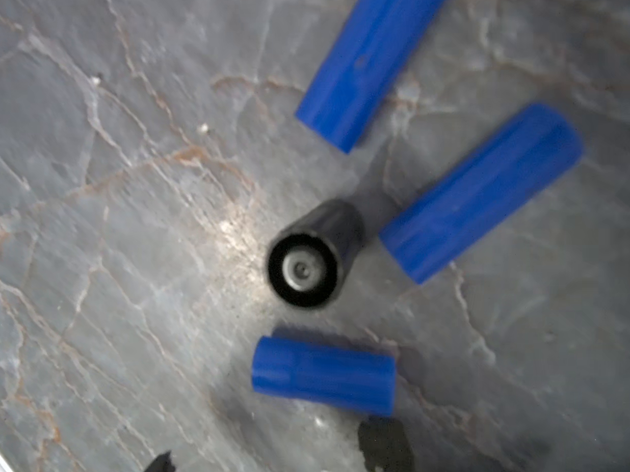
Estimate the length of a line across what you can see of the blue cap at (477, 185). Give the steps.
Real span ≈ 1.2 cm
Edges: (460, 164), (503, 218)
Span in the image = √((503 − 460)² + (218 − 164)²) = 69 px
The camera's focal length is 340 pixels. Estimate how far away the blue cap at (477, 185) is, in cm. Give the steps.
Depth = focal length × real span ÷ span in the image = 340 × 1.2 ÷ 69 = 5.9 cm
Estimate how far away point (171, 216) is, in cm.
9.6
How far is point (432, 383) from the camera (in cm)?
8.6
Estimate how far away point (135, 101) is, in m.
0.09
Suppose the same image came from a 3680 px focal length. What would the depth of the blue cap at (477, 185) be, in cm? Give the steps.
Depth = focal length × real span ÷ span in the image = 3680 × 1.2 ÷ 69 = 64.0 cm
